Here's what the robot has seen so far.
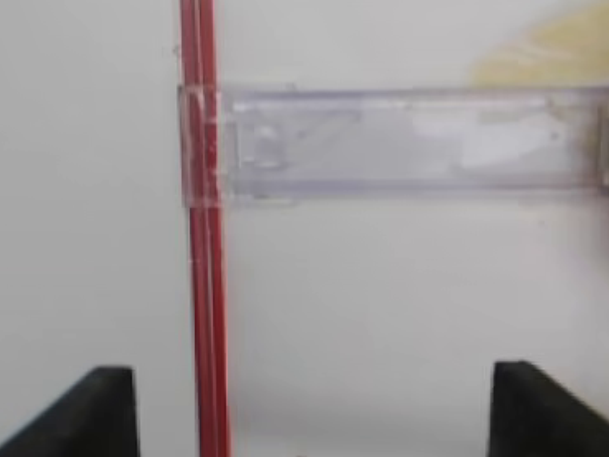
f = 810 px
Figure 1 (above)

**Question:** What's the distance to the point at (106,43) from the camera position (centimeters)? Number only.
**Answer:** 25.9

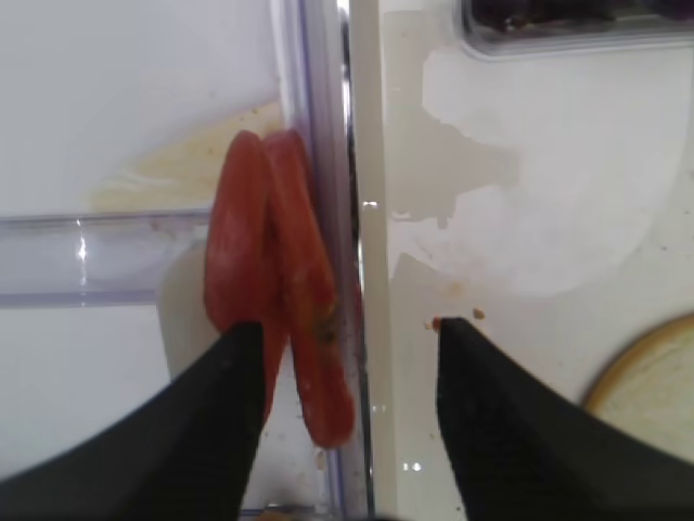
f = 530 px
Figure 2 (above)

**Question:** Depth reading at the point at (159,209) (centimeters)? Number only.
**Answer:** 18.7

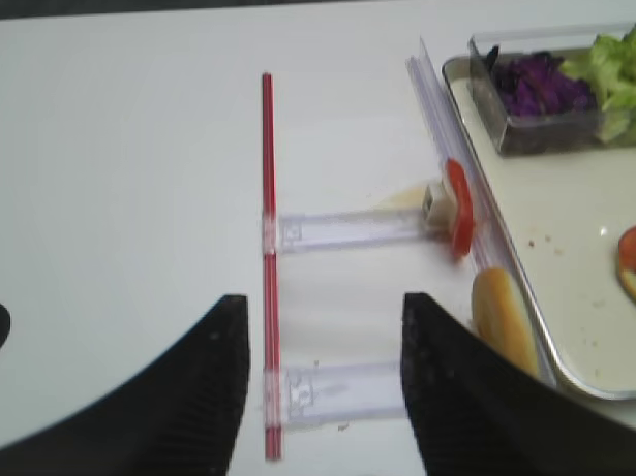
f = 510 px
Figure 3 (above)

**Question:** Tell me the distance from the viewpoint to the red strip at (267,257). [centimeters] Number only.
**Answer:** 40.9

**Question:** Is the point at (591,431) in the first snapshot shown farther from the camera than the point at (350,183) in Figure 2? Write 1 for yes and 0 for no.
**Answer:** 0

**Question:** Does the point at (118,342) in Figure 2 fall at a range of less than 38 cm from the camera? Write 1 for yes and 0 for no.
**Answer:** 1

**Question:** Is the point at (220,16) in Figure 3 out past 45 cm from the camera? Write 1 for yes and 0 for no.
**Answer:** 1

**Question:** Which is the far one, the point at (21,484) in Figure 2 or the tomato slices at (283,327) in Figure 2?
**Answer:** tomato slices at (283,327) in Figure 2

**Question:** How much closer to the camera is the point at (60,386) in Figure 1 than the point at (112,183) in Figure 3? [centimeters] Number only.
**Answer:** 17.9

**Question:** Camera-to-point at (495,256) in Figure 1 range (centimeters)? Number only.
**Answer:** 27.0

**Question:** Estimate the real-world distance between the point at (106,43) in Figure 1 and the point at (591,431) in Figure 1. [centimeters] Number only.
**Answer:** 20.8

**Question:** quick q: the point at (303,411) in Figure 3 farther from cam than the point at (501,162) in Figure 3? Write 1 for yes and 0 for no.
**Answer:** 0

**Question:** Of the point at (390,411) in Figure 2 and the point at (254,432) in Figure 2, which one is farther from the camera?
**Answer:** point at (390,411) in Figure 2

